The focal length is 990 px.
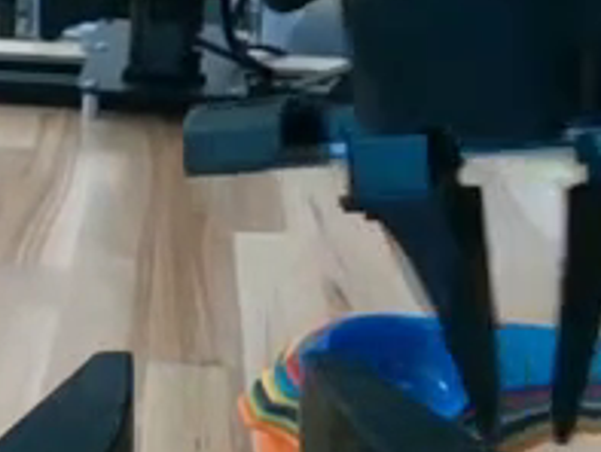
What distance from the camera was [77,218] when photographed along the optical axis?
1.856 feet

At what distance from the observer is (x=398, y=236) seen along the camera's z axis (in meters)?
0.275

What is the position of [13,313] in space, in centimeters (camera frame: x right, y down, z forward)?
(-13.8, 4.2, 46.1)

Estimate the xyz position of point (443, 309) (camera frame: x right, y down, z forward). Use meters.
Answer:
(0.038, 0.023, 0.281)

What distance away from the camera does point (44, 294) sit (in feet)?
1.584

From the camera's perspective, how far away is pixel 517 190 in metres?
0.683

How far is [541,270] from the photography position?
573 mm

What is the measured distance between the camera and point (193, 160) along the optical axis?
28.6 centimetres

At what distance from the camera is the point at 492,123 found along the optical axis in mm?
222

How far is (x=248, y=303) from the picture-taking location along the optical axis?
500 millimetres

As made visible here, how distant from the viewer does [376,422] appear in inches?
3.48

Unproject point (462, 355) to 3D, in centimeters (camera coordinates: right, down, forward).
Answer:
(4.3, 3.6, 28.4)
